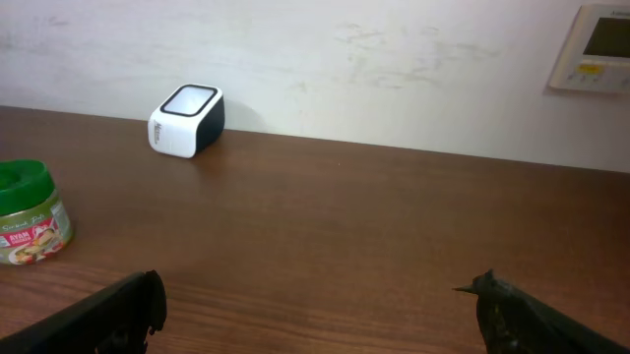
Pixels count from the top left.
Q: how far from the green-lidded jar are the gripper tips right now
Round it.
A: 13 inches
